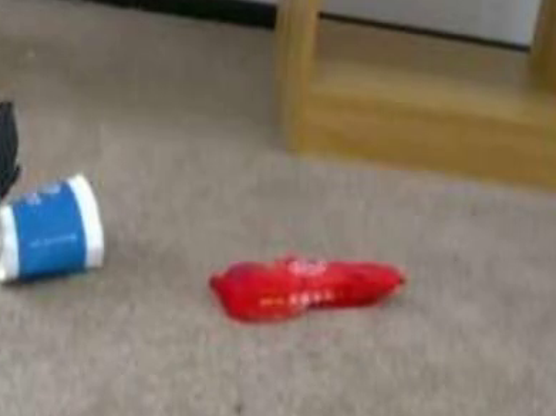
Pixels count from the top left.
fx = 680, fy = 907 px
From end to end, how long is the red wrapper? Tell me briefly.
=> 223 millimeters, roughly.
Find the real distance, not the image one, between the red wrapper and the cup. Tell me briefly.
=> 293 millimeters
